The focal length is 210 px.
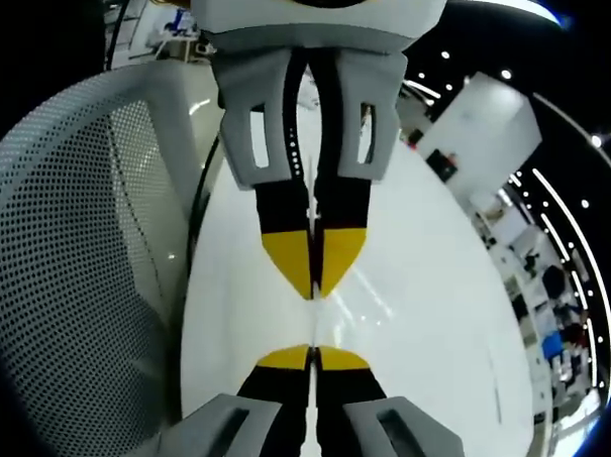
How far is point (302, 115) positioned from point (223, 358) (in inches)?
25.86

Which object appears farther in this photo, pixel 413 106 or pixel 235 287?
pixel 413 106

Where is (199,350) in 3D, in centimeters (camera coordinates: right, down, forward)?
(-8.2, 9.2, 13.0)

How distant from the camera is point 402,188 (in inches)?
23.22

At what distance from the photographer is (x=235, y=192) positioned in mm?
259

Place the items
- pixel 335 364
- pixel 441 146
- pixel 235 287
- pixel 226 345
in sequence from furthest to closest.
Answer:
pixel 441 146
pixel 235 287
pixel 226 345
pixel 335 364

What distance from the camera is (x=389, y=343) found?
0.697 ft

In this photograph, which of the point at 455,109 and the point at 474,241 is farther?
the point at 455,109

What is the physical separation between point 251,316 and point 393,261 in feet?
0.79

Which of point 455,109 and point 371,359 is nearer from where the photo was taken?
point 371,359

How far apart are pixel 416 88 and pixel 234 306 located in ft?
15.45

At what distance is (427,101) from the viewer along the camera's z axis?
10.042 feet

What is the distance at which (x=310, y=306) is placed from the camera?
204mm

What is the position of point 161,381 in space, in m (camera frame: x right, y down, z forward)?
(-0.114, 0.117, 0.105)

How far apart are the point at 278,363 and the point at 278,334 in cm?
9.5

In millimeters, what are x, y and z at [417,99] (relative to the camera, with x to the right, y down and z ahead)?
(2185, -2606, 3249)

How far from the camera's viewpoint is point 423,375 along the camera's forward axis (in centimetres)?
19.7

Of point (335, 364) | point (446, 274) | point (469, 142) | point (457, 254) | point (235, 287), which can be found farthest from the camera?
point (469, 142)

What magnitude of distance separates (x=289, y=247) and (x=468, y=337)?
42.7 centimetres

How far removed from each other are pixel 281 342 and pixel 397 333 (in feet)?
0.50

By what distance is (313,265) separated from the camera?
4.67 inches

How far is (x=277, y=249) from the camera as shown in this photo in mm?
108

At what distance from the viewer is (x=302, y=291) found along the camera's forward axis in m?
0.12
